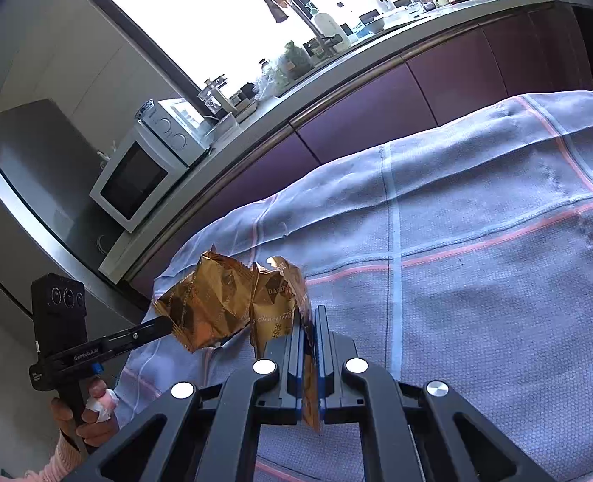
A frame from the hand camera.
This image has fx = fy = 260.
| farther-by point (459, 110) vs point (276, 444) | 43.5 cm |
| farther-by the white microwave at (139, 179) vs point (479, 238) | 63.1 cm |
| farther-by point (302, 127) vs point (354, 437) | 46.4 cm |
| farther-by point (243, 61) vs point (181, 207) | 36.3 cm |
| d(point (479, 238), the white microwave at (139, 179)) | 93.6 cm |
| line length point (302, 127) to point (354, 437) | 59.5 cm |
